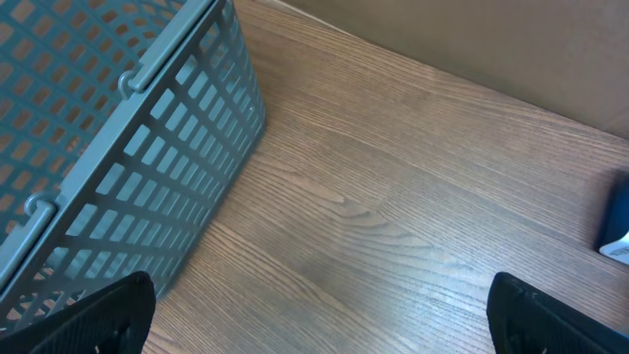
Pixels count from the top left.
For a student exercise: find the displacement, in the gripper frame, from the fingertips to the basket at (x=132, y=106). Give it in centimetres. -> left by 12.9, up by 1.9, forward by 15.2
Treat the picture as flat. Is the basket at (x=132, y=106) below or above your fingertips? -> above
